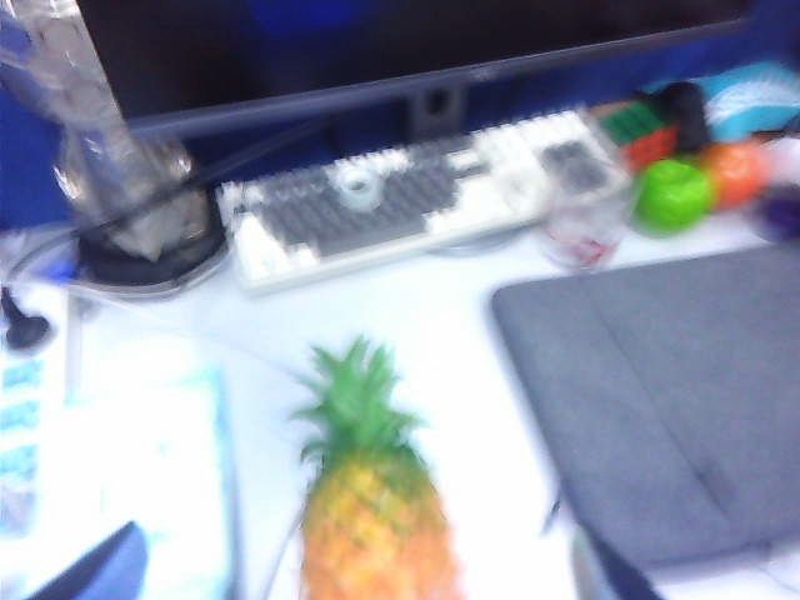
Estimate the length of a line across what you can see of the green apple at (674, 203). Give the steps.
Physical size ≈ 7.5 cm
Endpoints: (671, 232), (680, 160)
Size in pixels = √((680 - 671)² + (232 - 160)²) = 73 px
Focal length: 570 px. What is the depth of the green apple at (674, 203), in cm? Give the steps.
Distance = focal length · physical size / size in pixels = 570 · 7.5 / 73 = 58.6 cm
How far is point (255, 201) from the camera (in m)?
0.597
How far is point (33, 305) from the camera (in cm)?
51.5
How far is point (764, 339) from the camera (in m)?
0.492
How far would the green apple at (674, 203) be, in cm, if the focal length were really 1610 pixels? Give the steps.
Distance = focal length · physical size / size in pixels = 1610 · 7.5 / 73 = 165.4 cm
